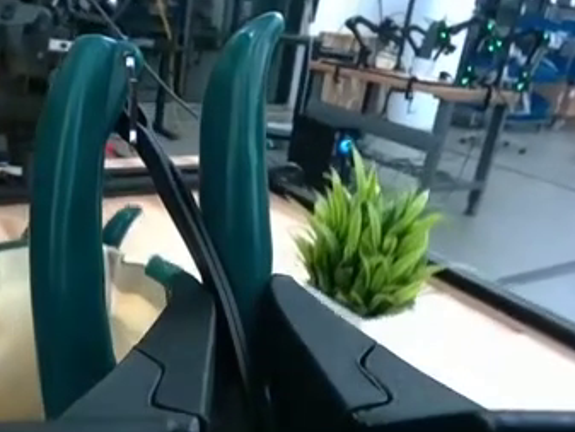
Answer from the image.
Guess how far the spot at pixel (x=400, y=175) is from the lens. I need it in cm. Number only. 406.9
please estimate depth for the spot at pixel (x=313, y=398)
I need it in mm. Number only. 73
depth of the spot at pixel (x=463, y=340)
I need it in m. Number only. 0.544
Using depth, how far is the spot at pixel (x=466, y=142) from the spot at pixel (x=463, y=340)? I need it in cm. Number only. 377.8
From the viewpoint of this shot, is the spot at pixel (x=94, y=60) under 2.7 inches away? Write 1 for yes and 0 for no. 0
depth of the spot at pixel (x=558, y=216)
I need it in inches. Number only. 174.0
